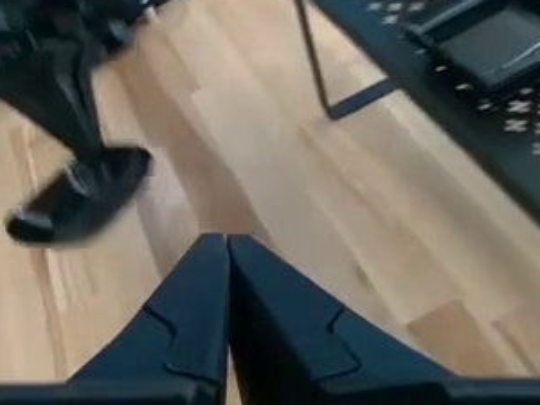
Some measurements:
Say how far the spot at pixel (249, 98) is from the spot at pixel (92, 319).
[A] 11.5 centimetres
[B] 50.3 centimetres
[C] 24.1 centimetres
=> C
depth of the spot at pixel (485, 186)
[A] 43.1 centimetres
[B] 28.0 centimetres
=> A
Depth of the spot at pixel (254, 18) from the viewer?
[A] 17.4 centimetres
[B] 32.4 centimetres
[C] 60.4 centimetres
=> C
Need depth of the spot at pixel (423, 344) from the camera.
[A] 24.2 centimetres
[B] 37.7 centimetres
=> B
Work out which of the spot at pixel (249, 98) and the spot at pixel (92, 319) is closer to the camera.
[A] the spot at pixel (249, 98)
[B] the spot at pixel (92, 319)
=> B
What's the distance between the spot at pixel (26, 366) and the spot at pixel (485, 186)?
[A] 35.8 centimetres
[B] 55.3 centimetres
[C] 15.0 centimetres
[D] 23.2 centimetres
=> A
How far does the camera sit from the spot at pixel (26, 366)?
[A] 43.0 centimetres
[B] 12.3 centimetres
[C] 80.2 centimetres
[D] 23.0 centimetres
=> A
